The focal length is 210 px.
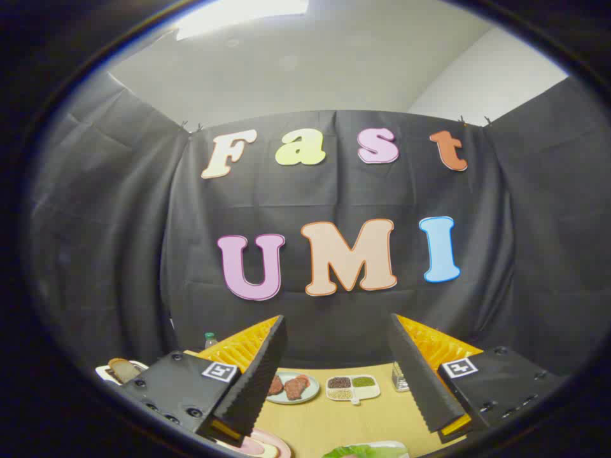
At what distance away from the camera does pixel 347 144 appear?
0.79 metres

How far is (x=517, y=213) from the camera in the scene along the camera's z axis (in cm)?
54.8

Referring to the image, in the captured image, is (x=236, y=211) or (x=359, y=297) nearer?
(x=359, y=297)

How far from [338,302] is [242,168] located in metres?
0.73

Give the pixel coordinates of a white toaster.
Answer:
(106,375)

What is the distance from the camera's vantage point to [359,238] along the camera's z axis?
700 millimetres

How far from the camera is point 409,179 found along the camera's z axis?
2.362 feet

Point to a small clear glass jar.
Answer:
(400, 378)

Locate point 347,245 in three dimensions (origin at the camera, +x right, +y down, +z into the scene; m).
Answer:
(0.142, 0.066, 0.704)

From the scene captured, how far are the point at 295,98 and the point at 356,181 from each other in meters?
1.59

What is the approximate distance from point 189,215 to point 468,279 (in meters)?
1.20

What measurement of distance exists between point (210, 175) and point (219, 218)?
0.840ft

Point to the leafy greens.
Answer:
(361,451)

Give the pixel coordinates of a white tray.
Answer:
(398, 446)

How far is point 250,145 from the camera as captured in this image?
0.87 metres

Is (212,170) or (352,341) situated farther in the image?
(212,170)

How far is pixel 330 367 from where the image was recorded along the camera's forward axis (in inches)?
24.65

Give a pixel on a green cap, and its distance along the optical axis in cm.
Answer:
[210, 335], 51.4 cm

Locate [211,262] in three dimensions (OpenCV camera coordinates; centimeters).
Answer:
(-38.9, 14.9, 78.4)

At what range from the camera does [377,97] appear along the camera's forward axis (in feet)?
5.31

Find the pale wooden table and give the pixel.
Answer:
[335, 423]

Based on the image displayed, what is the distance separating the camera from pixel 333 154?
78.7 centimetres
